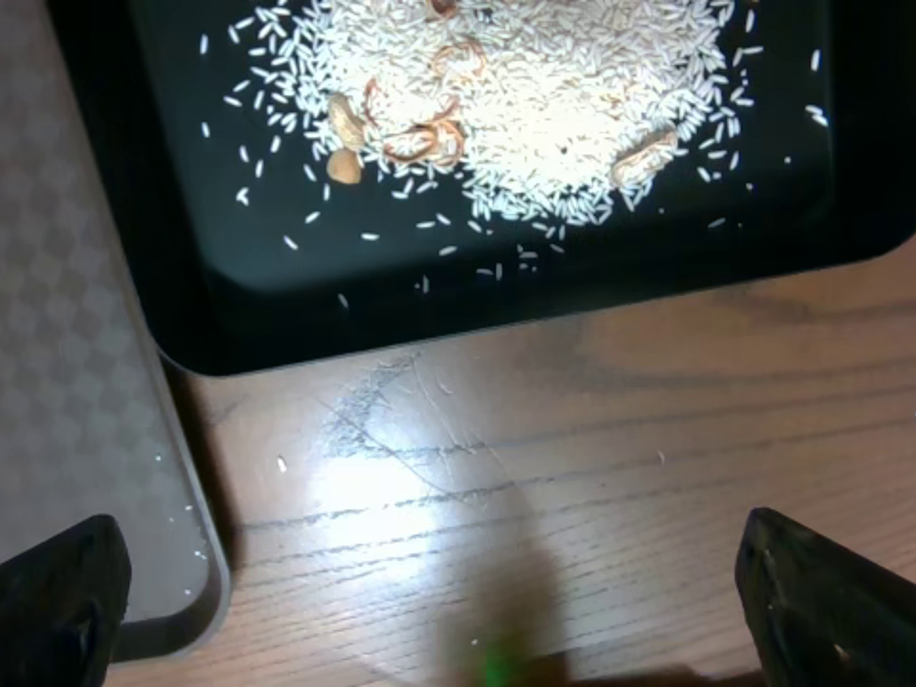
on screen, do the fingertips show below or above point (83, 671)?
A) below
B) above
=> B
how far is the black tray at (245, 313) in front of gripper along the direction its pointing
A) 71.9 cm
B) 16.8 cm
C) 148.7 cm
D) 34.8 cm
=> B
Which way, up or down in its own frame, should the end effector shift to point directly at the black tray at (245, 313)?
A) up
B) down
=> B
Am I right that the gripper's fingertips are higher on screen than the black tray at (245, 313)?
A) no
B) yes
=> A
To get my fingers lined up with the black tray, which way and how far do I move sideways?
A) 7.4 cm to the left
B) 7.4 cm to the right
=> A
